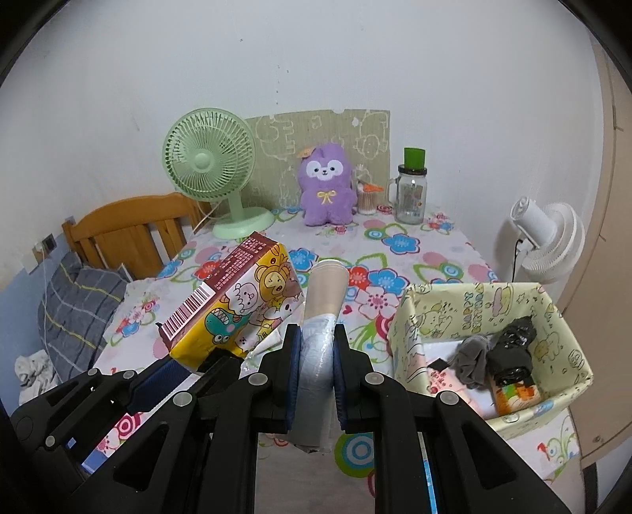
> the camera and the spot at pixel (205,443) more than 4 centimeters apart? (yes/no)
yes
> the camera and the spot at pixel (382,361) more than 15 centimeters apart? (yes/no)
yes
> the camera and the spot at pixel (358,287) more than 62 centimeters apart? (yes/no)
no
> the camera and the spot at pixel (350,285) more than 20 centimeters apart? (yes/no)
yes
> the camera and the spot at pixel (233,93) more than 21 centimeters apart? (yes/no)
yes
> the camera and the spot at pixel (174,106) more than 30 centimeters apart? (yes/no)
yes
